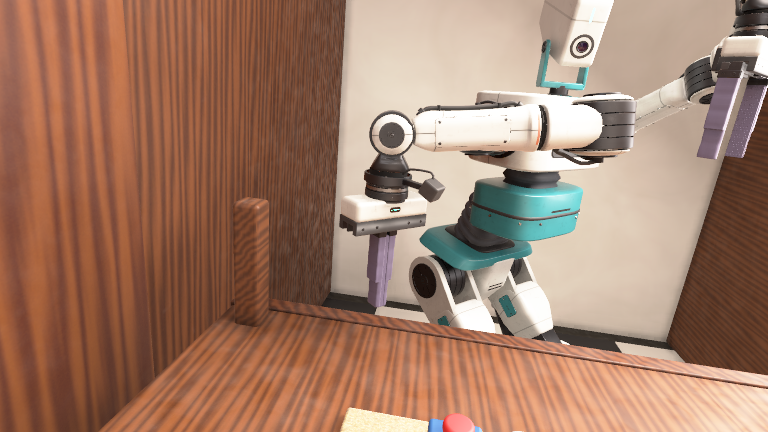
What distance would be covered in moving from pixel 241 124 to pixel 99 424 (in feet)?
2.336

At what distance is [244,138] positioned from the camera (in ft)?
3.633

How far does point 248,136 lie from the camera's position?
112.9cm

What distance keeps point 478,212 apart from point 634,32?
135.1 cm

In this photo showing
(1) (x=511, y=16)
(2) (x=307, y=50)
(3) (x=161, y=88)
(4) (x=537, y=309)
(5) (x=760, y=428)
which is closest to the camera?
(5) (x=760, y=428)

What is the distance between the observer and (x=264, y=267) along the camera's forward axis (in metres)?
0.680

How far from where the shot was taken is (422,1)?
1862 millimetres

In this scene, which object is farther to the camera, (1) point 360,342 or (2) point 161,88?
(2) point 161,88

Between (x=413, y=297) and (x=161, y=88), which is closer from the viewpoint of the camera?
(x=161, y=88)

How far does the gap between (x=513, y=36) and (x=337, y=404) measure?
5.872 feet

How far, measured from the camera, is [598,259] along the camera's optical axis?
2050mm

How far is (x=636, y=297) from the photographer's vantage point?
207.2cm

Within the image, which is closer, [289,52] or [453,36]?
[289,52]

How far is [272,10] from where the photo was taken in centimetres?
117.8

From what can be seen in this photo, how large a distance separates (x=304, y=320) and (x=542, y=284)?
5.605 feet

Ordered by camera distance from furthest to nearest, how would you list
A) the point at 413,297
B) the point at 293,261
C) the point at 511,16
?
the point at 413,297 > the point at 511,16 > the point at 293,261

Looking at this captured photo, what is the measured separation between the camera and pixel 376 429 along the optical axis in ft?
1.579

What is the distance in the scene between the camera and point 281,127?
4.417 feet

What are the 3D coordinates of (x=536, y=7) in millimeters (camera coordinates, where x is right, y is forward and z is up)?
(662, 1800, 905)

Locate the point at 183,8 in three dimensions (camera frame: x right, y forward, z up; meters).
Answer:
(-0.387, 0.800, 0.401)

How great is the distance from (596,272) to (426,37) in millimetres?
1410

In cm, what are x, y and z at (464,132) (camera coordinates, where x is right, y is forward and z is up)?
(10.9, 56.3, 11.3)

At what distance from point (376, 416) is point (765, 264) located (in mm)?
1770
